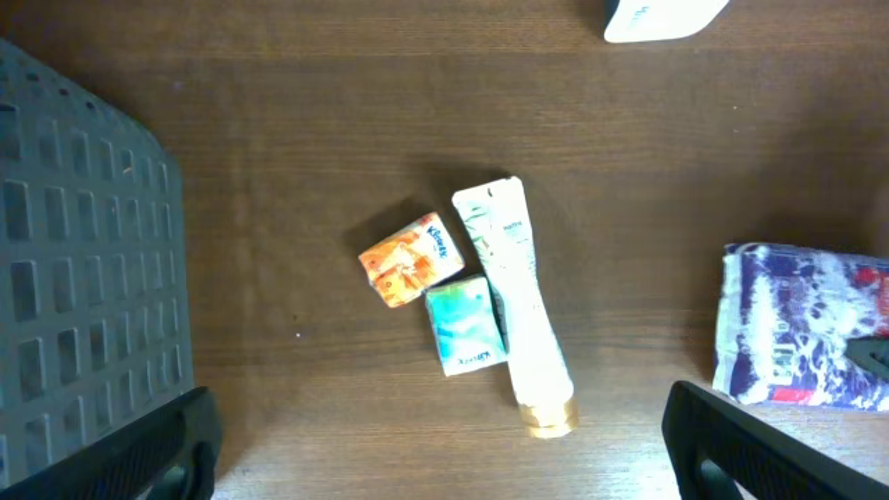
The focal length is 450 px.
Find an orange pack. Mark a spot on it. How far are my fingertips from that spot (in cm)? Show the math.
Where the fingertips would meet: at (441, 410), depth ≈ 9.5 cm
Orange pack: at (414, 257), depth ≈ 37.3 cm
Forward = object depth - fingertip depth = 37.3 - 9.5 = 27.8 cm
Right of the fingertips ≈ -2.5 cm
Down from the fingertips ≈ -2.8 cm
Distance = sqrt(forward^2 + right^2 + down^2) = sqrt(27.8^2 + (-2.5)^2 + (-2.8)^2) = 28.1 cm
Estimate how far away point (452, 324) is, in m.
0.370
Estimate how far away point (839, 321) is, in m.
0.354
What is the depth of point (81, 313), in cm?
24.5
